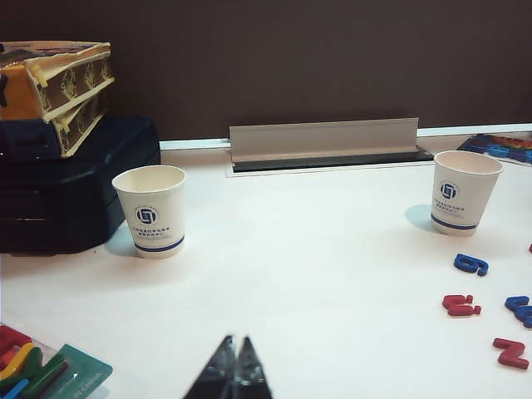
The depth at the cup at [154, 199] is 15 inches.
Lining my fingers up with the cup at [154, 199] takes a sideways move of 4 inches to the left.
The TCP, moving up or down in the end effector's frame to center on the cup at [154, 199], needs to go 4 inches down.
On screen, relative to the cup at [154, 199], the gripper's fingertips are lower.
